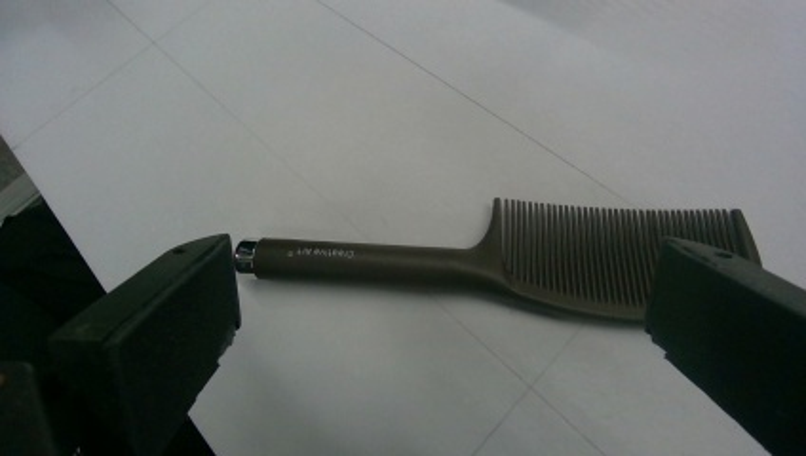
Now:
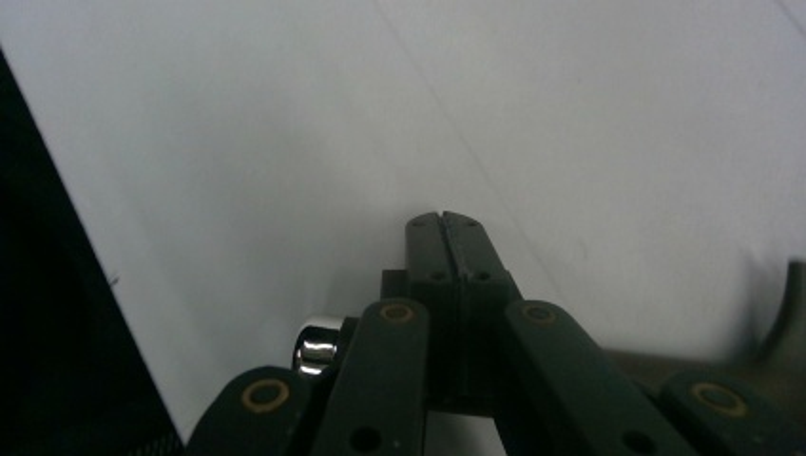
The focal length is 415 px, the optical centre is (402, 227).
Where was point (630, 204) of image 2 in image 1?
[405, 196]
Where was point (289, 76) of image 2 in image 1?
[217, 185]
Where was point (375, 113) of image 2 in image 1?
[265, 190]
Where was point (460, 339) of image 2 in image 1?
[313, 273]
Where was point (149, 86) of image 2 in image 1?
[140, 210]
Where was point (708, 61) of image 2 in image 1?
[426, 122]
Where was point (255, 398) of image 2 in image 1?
on the gripper
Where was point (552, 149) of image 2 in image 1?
[360, 182]
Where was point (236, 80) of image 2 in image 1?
[188, 194]
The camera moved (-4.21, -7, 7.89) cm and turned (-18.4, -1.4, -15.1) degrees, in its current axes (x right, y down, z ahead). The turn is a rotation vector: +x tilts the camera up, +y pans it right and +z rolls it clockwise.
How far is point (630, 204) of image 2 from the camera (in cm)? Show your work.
In image 1: (405, 196)
Lens distortion: small
Without the rotation = (405, 196) rotated by (18.4, 1.4, 15.1) degrees = (443, 59)
Disparity in x = 443 − 630 = -187 px
Pixels from centre = 443 − 402 = 41 px
Depth = (focal length × move right − pixels from centre × move ahead) / disparity = (415 × (-4.21) − 41 × 7.89) / (-187) = (-1747.15 − 323.49) / (-187) = -2070.64 / (-187) = 11.1 cm
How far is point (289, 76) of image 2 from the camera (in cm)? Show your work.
In image 1: (217, 185)
Lens distortion: small
Without the rotation = (217, 185) rotated by (18.4, 1.4, 15.1) degrees = (247, -9)
Disparity in y = -9 − 76 = -85 px
Pixels from centre = -9 − 227 = -236 px
Depth = (focal length × move down − pixels from centre × move ahead) / disparity = (415 × (-7) − (-236) × 7.89) / (-85) = (-2905 − (-1862.04)) / (-85) = -1042.96 / (-85) = 12.3 cm
